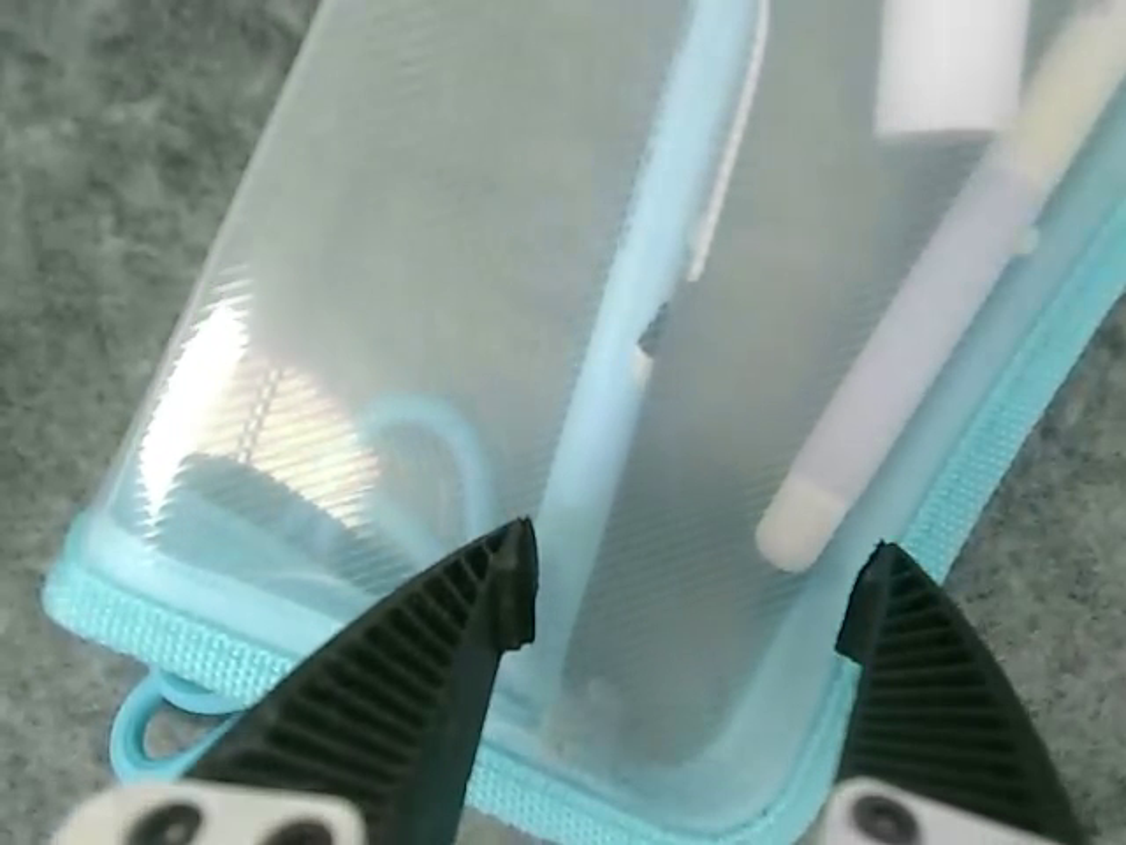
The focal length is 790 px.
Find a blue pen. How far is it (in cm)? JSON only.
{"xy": [614, 386], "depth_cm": 13.8}
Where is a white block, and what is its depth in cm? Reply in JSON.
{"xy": [952, 62], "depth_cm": 13.0}
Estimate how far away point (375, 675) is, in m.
0.09
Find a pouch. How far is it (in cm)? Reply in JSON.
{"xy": [405, 300], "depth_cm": 13.3}
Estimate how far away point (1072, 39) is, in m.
0.13
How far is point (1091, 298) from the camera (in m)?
0.14
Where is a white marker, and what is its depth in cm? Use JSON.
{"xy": [913, 352], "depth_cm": 14.0}
